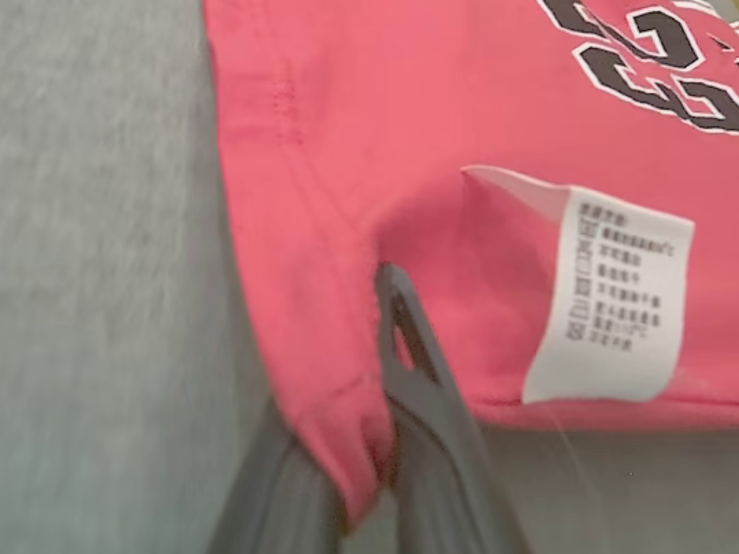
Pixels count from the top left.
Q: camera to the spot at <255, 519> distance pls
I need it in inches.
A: 2.6 inches
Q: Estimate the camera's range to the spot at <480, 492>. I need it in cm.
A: 6.9 centimeters
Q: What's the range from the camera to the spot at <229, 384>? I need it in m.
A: 0.112 meters
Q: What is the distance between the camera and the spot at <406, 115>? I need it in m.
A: 0.152 meters
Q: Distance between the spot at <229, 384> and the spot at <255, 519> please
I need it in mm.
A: 47 millimeters
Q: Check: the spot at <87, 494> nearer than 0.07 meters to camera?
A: no
